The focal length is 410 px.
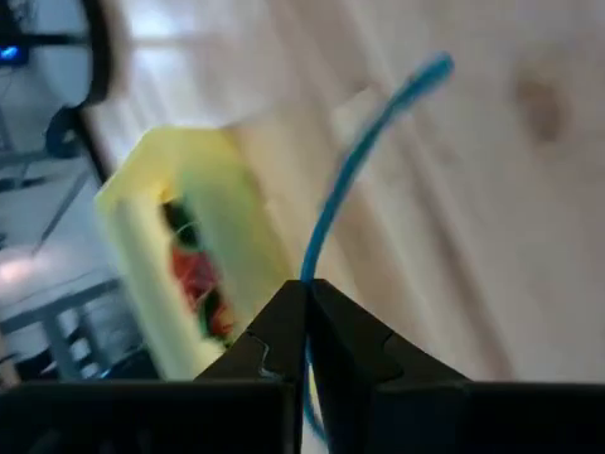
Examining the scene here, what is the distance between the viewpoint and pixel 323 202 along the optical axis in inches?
11.60

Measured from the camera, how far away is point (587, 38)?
0.176 m

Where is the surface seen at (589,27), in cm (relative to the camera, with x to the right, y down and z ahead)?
(11.7, -8.2, 17.4)

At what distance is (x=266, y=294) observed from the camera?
1.046 ft

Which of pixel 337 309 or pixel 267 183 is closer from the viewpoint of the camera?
pixel 337 309

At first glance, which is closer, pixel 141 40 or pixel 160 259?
pixel 141 40

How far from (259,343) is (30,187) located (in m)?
4.006

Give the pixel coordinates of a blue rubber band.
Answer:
(356, 164)

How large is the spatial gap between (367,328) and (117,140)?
487 millimetres

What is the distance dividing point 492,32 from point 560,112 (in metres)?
0.049

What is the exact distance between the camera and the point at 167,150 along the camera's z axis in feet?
0.962

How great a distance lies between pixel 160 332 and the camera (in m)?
0.434

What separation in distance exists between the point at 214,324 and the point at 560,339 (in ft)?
0.902

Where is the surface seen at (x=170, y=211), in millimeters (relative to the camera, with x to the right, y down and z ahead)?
(-127, -15, 387)

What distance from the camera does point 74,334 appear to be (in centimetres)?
261.1

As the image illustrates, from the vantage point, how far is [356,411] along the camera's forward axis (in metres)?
0.067

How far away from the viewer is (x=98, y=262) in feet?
9.476

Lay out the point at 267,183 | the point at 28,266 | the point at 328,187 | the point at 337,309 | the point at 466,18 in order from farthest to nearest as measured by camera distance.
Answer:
1. the point at 28,266
2. the point at 267,183
3. the point at 328,187
4. the point at 466,18
5. the point at 337,309
